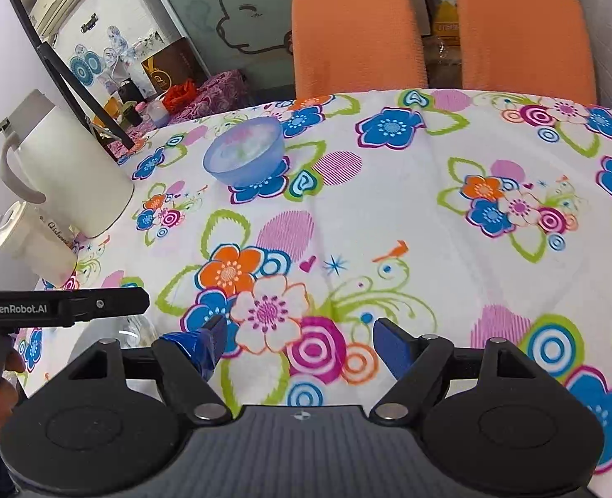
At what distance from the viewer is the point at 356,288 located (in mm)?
237

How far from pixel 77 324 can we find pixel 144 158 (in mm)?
351

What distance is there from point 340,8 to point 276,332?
803 millimetres

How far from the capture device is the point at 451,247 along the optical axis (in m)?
0.228

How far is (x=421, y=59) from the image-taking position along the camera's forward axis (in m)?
0.625

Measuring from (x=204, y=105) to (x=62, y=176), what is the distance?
108.4 centimetres

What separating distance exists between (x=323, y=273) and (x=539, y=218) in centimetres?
19.6

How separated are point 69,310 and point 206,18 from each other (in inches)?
65.95

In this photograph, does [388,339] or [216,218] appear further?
[216,218]

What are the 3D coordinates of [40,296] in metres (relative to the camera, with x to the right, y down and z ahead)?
(-0.146, 0.026, 0.123)

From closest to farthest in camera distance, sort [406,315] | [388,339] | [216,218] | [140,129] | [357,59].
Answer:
[388,339], [406,315], [216,218], [357,59], [140,129]

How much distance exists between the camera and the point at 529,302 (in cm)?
17.9

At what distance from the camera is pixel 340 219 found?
281 millimetres

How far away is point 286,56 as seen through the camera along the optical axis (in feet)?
4.371

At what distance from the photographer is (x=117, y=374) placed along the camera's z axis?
0.207 ft

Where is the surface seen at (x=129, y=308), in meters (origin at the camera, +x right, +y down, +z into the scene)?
(-0.116, 0.040, 0.179)

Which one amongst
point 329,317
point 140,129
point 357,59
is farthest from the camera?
point 140,129

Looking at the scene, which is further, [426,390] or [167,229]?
[167,229]

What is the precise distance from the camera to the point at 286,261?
0.276 m

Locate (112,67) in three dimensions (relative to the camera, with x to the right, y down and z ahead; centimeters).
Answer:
(-138.6, -130.0, 162.6)

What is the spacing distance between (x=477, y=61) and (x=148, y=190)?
2.549 feet

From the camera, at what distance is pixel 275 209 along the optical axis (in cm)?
31.9

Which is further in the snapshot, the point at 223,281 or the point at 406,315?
the point at 223,281
